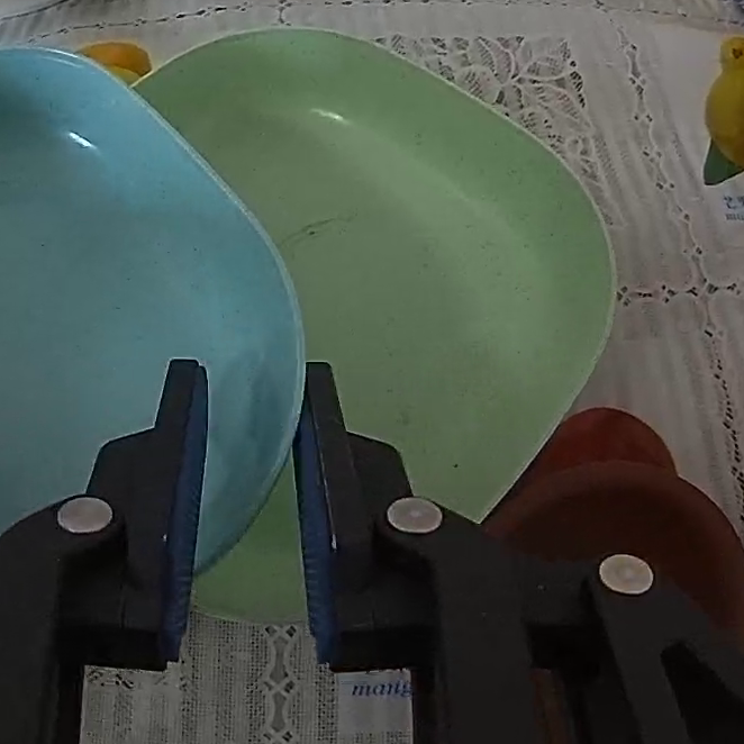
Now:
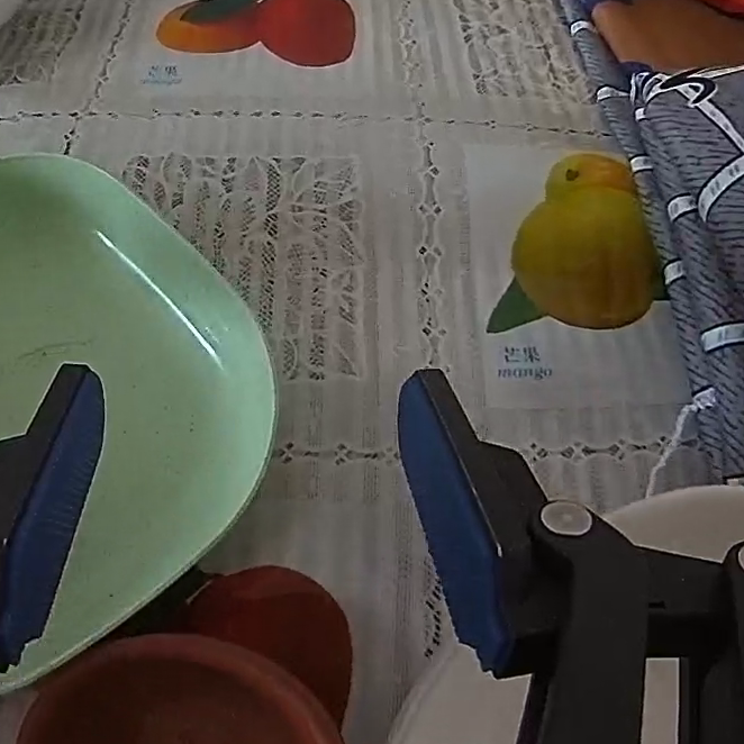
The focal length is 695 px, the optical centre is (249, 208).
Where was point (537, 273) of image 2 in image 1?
[728, 136]
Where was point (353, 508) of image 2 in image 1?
[647, 345]
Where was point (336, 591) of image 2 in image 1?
[651, 421]
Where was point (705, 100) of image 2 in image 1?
out of view
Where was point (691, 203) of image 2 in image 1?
out of view
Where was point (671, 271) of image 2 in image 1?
out of view
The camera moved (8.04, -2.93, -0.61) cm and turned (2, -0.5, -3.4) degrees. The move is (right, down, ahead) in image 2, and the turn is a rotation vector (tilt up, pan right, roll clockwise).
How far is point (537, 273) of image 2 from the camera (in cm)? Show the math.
Match in image 1: (728, 136)
Lens distortion: too large to triangulate
Depth by eye: about 20.5 cm
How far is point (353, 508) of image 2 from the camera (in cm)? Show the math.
Match in image 1: (647, 345)
Lens distortion: too large to triangulate
Depth by eye: about 16.9 cm
